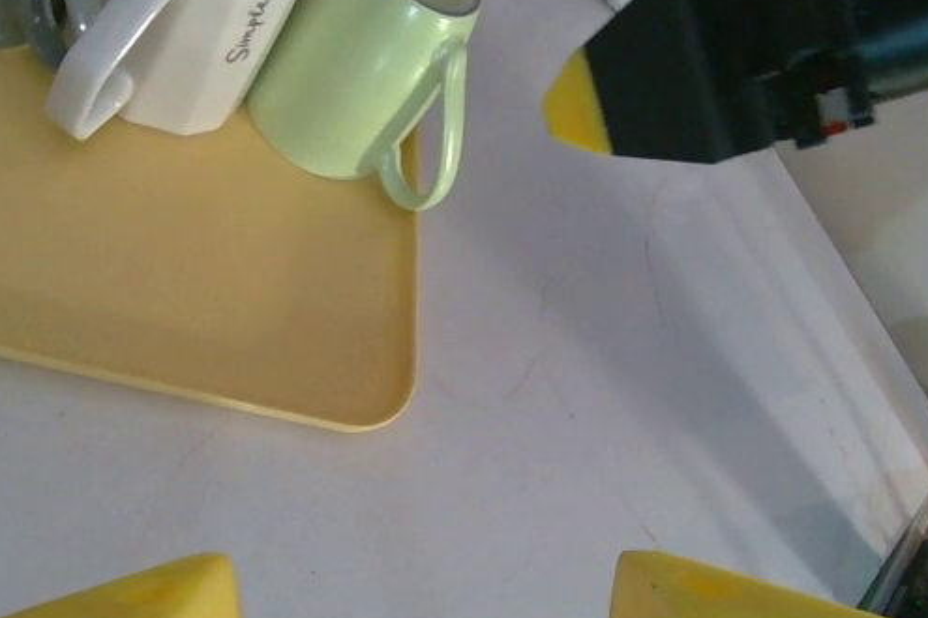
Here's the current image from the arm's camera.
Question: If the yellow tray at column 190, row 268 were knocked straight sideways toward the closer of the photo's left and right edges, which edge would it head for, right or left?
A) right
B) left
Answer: B

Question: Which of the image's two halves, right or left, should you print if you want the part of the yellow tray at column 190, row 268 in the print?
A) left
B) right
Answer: A

